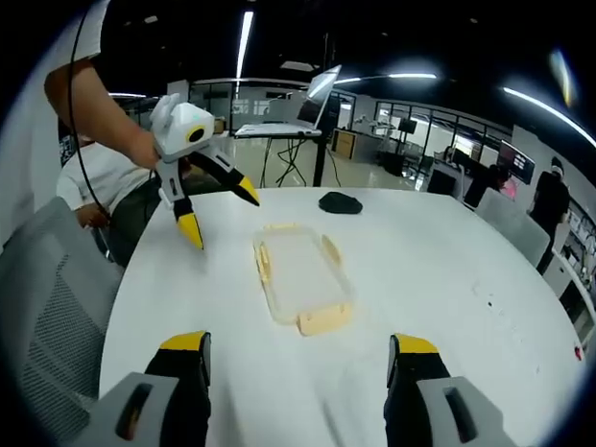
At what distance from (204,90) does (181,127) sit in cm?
600.5

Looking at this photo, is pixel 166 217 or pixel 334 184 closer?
pixel 166 217

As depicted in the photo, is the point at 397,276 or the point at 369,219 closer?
the point at 397,276

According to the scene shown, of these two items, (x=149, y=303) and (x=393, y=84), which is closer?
(x=149, y=303)

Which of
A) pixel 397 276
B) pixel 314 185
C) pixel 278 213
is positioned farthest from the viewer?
pixel 314 185

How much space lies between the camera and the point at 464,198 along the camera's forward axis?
5.431 ft

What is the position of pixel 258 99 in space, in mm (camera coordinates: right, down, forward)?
(-1044, -3393, 4661)

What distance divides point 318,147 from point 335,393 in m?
0.811

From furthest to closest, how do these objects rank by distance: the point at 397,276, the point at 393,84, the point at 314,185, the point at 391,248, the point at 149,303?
the point at 393,84 > the point at 314,185 > the point at 391,248 > the point at 397,276 > the point at 149,303

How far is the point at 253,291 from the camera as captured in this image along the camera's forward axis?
0.237 meters

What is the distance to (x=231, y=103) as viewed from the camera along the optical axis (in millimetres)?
4589

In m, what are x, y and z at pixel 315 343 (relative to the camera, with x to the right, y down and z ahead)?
(0.018, 0.125, 0.183)

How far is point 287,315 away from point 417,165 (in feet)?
16.842

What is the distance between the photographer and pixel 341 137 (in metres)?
4.620

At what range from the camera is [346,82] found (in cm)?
464.2

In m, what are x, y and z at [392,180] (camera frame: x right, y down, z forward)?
(1.862, -0.870, 3.649)

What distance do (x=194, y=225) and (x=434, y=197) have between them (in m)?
0.866

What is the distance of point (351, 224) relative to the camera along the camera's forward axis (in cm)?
40.9

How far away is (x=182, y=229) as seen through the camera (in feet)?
0.757

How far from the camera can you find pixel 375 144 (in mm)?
4347

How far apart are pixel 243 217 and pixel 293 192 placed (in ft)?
0.586

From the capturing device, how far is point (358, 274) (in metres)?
0.281

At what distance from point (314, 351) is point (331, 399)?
0.184 feet
